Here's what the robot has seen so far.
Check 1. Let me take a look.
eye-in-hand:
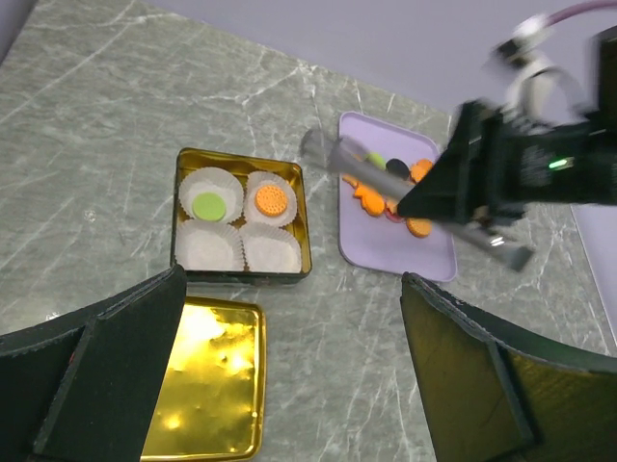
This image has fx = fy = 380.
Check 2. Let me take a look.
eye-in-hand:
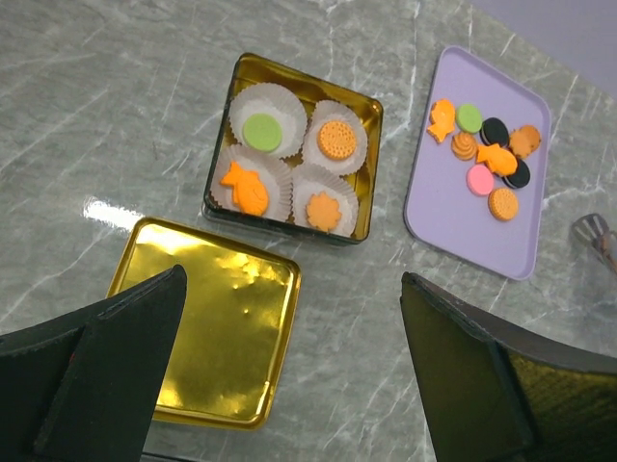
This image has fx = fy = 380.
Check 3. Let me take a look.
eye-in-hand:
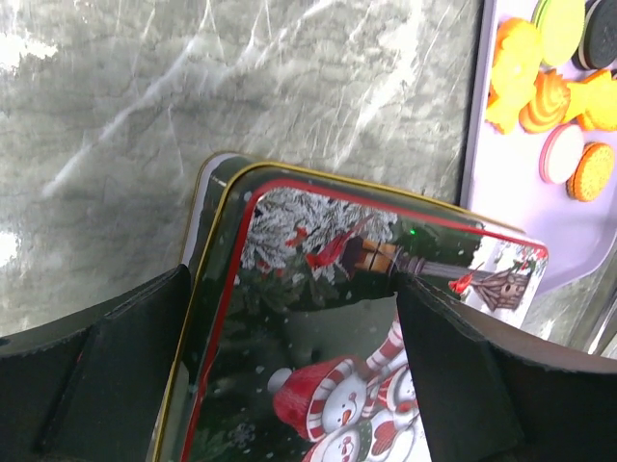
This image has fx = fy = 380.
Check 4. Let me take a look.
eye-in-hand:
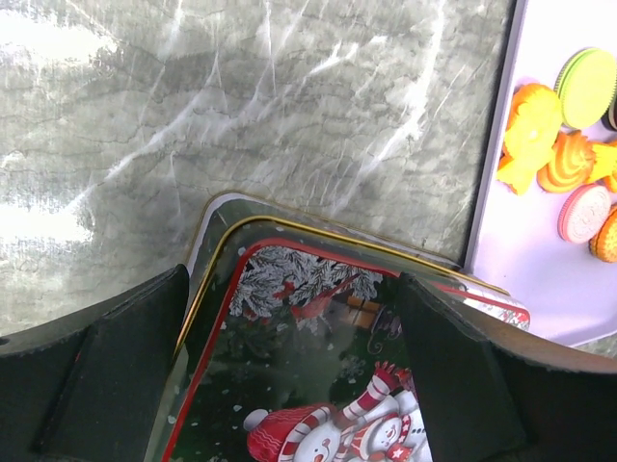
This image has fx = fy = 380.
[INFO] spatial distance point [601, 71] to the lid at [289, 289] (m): 0.230
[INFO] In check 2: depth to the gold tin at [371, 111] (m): 0.435
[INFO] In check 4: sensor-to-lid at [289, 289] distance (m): 0.133
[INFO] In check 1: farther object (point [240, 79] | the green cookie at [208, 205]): point [240, 79]
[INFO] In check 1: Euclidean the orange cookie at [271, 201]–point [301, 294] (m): 0.140
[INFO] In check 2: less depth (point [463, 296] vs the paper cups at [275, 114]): paper cups at [275, 114]
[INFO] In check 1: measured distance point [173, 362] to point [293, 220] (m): 0.239
